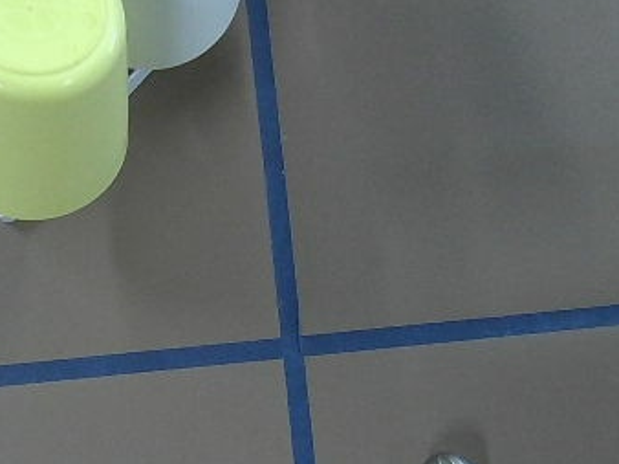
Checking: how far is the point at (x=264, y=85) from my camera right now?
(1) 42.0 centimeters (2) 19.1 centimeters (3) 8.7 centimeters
1
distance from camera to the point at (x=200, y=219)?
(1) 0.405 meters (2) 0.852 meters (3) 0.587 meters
1
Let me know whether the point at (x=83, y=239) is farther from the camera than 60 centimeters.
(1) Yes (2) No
2
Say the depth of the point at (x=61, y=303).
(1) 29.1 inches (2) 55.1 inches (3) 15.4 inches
3
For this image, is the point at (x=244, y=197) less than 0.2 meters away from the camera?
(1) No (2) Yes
1
